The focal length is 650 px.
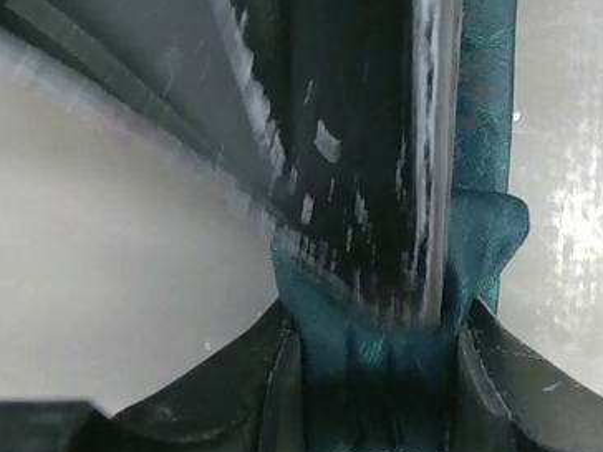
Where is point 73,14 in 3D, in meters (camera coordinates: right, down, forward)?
(-0.029, -0.027, 0.085)

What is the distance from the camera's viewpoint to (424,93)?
0.268 feet

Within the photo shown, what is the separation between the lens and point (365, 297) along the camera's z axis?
10.2cm

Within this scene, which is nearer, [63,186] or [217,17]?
[217,17]

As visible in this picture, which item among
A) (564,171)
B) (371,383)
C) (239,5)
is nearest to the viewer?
(239,5)

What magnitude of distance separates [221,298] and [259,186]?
76 mm

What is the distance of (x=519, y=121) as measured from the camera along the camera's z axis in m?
0.14

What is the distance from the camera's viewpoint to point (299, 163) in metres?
0.09

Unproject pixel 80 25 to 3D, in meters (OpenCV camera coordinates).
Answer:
(-0.028, -0.026, 0.086)

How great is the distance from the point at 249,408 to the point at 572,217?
3.70 inches

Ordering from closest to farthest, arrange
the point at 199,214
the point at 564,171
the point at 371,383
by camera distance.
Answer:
the point at 371,383 < the point at 564,171 < the point at 199,214

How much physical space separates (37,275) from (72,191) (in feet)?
0.08

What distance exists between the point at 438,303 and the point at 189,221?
7.8cm

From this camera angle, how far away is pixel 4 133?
0.17 m

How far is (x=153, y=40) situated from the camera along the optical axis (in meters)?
0.09

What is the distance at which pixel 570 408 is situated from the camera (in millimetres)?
74

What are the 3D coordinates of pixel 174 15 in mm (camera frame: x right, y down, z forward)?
(-16, -27, 83)

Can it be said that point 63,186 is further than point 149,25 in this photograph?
Yes

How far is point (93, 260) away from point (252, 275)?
41 millimetres

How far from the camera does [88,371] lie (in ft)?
0.57

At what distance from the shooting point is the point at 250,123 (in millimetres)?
88

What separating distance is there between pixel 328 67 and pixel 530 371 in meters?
0.05

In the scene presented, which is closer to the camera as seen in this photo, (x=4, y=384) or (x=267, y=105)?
(x=267, y=105)
